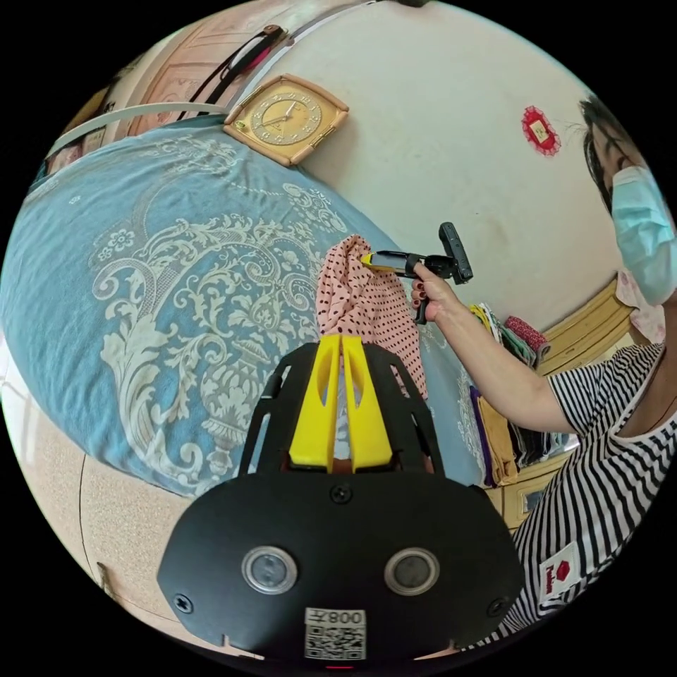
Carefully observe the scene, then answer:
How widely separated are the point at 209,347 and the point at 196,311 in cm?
5.5

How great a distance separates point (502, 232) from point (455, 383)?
108.5 centimetres

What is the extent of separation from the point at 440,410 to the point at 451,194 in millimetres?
1130

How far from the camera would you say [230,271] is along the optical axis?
0.277 metres

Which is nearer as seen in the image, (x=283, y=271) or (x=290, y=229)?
(x=283, y=271)

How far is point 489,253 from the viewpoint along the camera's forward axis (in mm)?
1053

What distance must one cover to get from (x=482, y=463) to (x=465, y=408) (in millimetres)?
243

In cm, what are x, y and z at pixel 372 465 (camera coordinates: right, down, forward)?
(1.1, 4.2, 6.1)

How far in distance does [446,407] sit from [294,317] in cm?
54.0

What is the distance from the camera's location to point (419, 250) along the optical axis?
1127 millimetres

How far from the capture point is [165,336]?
0.175 meters

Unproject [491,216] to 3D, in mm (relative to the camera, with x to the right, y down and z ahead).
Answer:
(923, -795, 856)

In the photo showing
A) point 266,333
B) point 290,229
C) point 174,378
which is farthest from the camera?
point 290,229

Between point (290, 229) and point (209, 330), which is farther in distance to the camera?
point (290, 229)

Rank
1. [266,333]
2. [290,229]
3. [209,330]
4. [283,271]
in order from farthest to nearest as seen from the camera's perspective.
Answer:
[290,229] > [283,271] > [266,333] > [209,330]

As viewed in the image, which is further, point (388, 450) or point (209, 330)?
point (209, 330)

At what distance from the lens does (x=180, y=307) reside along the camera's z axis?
0.200 m

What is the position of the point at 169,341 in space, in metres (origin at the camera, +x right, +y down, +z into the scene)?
(-0.199, -0.004, 0.177)

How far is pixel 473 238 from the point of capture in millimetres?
1002

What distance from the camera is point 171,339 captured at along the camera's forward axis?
0.179 meters

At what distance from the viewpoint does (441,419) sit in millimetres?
512

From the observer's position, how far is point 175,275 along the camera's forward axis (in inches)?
8.24
